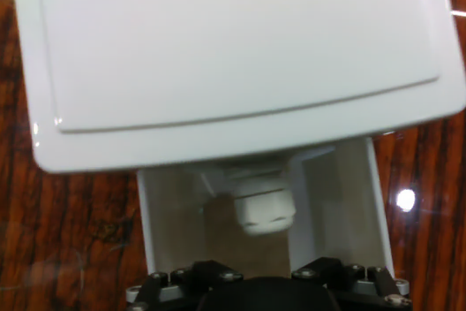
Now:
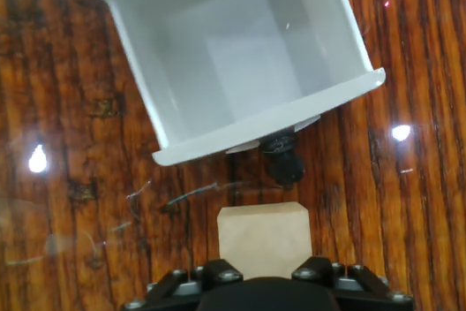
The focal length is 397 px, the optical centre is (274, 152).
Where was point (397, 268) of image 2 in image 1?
out of view
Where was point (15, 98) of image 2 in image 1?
[22, 199]
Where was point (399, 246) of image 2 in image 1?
out of view
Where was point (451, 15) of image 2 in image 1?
out of view
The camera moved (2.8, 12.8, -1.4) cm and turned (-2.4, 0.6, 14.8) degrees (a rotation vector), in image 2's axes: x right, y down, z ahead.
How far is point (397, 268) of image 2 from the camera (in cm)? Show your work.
Same point in image 1: out of view, so can't triangulate
Depth by eye: about 36.5 cm
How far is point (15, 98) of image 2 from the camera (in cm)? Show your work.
Same point in image 1: (22, 199)
Lens distortion: small
With the camera's turn undone = (22, 199) rotated by (2.4, -0.6, -14.8) degrees = (36, 246)
Parallax in y = 246 - 98 = 148 px
Pixels from centre = 246 - 152 = 94 px
Depth = (focal length * move down - pixels from centre * move ahead) / parallax = (397 * 12.8 - 94 * (-1.4)) / 148 = (5081.6 - (-131.6)) / 148 = 5213.2 / 148 = 35.2 cm
